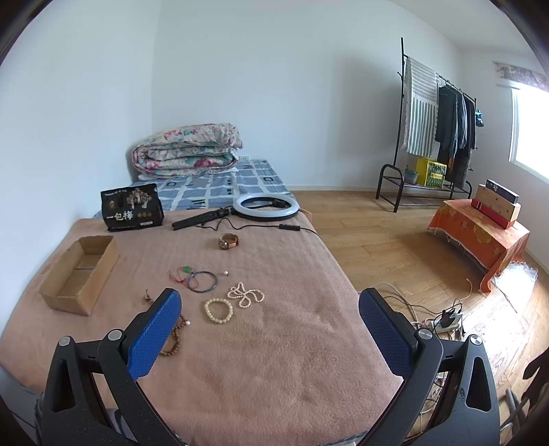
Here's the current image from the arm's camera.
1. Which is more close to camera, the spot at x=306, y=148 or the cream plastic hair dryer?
cream plastic hair dryer not visible
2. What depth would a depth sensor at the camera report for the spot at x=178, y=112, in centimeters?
145 cm
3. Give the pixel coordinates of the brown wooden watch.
x=228, y=240
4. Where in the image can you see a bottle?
not in frame
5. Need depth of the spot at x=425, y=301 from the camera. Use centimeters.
75 cm
